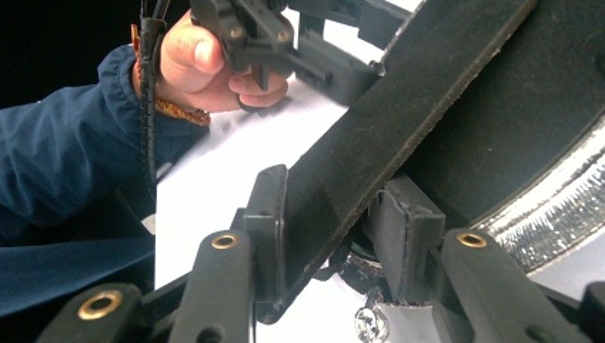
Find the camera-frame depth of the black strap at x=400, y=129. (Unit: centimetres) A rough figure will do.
9 centimetres from the camera.
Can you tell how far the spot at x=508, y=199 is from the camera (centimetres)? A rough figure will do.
It's 8 centimetres away.
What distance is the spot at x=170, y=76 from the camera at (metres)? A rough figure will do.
Its depth is about 0.22 metres.
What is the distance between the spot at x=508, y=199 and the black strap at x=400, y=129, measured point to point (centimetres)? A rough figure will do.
3 centimetres
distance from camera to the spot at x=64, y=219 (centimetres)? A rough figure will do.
Estimated at 32 centimetres.
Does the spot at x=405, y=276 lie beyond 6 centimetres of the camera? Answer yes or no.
Yes
